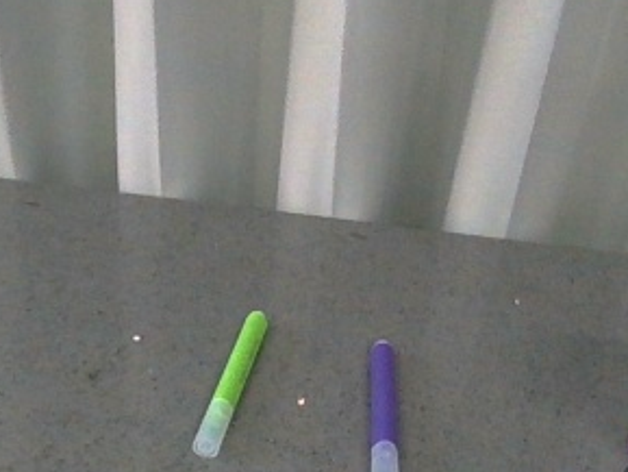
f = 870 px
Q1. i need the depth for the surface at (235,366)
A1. 54.1cm.

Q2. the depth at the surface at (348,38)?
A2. 65.5cm.

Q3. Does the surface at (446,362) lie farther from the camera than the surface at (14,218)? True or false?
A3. False.

